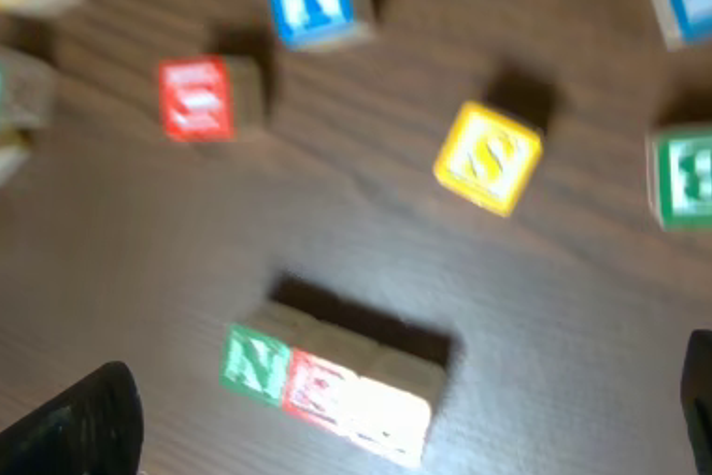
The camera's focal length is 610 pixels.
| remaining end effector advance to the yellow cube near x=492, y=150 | 12.7 centimetres |
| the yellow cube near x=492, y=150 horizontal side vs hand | right |
